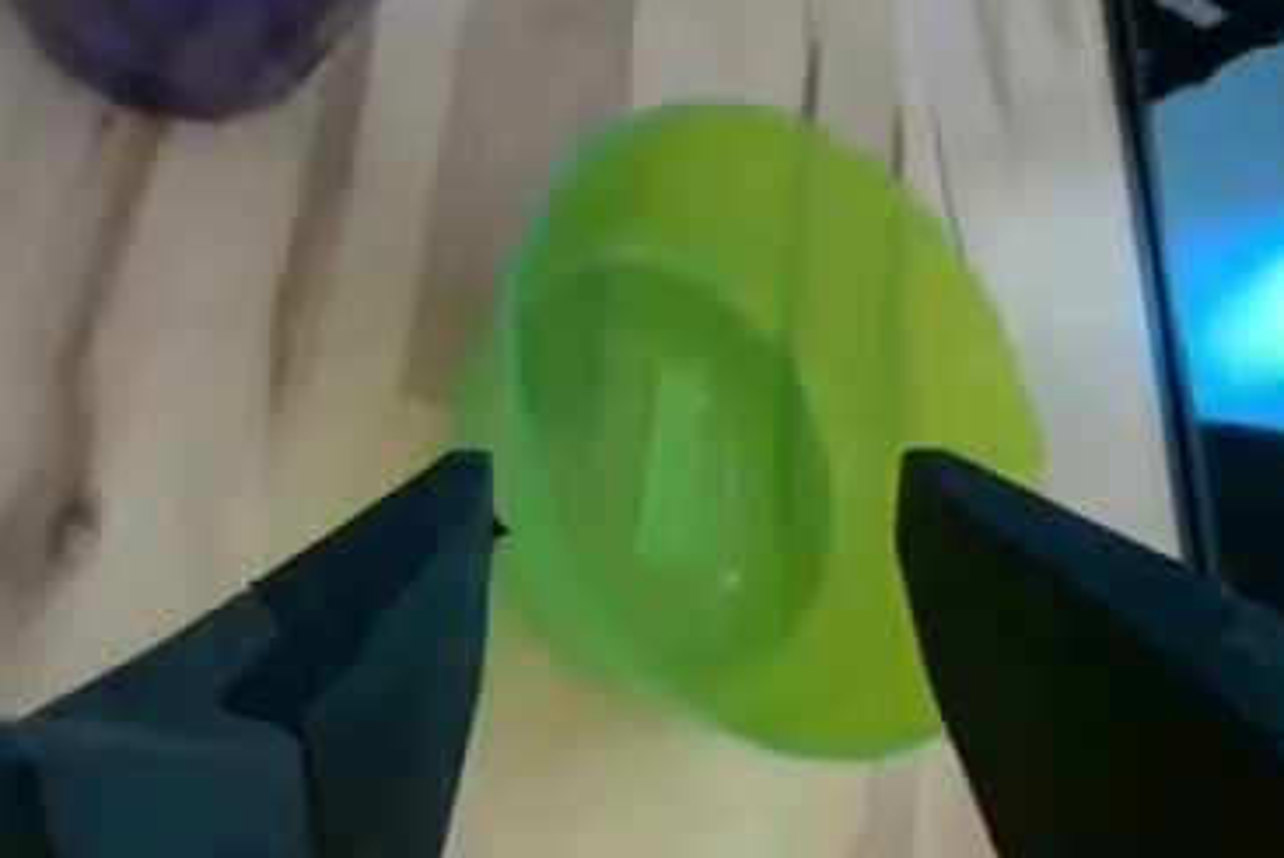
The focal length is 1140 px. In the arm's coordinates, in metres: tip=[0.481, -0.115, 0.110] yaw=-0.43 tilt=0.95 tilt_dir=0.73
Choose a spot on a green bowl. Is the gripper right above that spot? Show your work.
Green bowl: at (746, 337)
Going straight down, the gripper lands at: (312, 675)
Offset right in the picture ≈ 0.090 m
Offset up in the picture ≈ 0.080 m
Picture right, in the arm's axes = (cos(yaw), sin(yaw)) = (cos(-0.43), sin(-0.43)) = (0.909, -0.417)
Picture up, in the arm's axes = (-sin(yaw), cos(yaw)) = (0.417, 0.909)
Move = offset right × picture right + offset up × picture up = 0.090 × (0.909, -0.417) + 0.080 × (0.417, 0.909) = (0.115, 0.035) m
Target = tip + move = (0.481, -0.115) + (0.115, 0.035) = (0.596, -0.080) m
Length of the move = √(0.115² + 0.035²) = 0.120 m
Lined up (within 0.02 m)? 0.120 ≥ 0.02, so no
